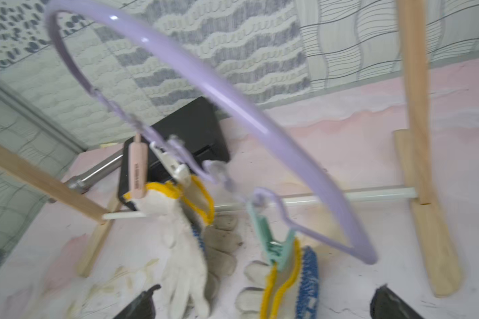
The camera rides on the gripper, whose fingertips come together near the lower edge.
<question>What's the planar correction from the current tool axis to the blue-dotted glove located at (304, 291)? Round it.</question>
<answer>Right 2 in, down 5 in.</answer>
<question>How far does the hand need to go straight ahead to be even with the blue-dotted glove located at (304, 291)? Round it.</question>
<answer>Approx. 4 in.</answer>
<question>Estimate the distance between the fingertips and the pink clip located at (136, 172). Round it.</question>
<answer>Approx. 9 in.</answer>
